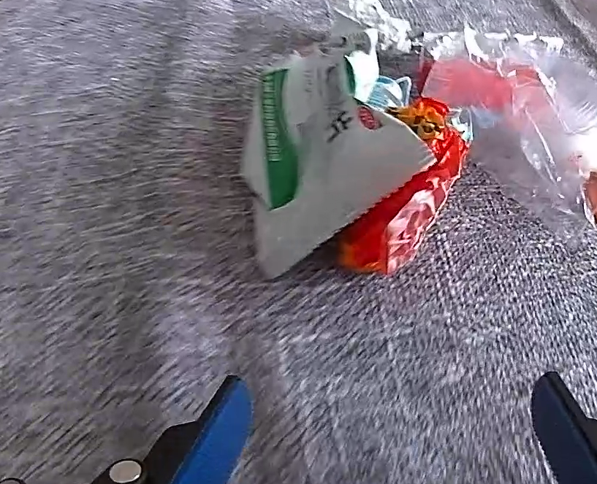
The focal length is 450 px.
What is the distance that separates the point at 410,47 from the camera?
227mm

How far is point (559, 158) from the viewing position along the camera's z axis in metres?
0.183

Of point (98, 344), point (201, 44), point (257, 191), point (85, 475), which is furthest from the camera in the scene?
point (201, 44)

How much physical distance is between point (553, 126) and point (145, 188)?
18.9 centimetres

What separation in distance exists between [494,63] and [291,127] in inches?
5.21

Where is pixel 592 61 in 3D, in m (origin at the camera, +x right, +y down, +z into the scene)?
(0.221, -0.148, 0.277)

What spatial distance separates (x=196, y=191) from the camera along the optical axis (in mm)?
186

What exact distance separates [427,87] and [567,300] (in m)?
0.127

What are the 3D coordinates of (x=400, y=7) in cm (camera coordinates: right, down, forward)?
(6.6, -17.0, 28.9)

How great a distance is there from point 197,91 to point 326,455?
0.594 ft

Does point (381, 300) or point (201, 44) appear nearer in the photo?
point (381, 300)

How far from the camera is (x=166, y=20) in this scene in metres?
0.264

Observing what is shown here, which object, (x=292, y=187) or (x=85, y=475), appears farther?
(x=292, y=187)

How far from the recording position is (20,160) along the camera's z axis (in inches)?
7.76

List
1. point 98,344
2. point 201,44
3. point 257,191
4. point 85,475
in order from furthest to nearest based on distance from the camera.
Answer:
point 201,44 > point 257,191 > point 98,344 > point 85,475

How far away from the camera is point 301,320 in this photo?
158mm

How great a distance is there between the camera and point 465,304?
163 millimetres

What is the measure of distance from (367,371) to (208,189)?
0.098 meters

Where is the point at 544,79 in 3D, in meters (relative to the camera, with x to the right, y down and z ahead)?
(0.137, -0.097, 0.220)

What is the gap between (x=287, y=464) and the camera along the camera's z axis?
12.9 cm

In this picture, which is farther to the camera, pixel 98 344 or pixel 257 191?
pixel 257 191

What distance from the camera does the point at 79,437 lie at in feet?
0.429
